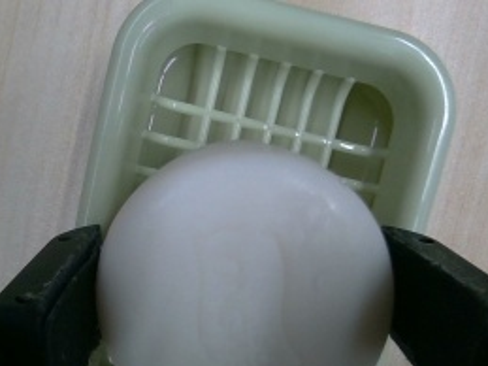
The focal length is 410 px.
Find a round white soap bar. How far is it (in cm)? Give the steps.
Pixel: (245, 270)
Endpoints: (98, 291), (390, 291)
Size in pixels = 390 - 98 = 292 px
Actual size: about 5.6 cm
Distance from the camera = focal length * actual size / size in pixels = 410 * 5.6 / 292 = 7.9 cm
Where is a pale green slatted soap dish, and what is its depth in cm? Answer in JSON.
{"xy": [262, 70], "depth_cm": 11.2}
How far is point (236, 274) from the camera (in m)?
0.073
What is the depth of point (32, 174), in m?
0.133
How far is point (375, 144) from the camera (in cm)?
11.8
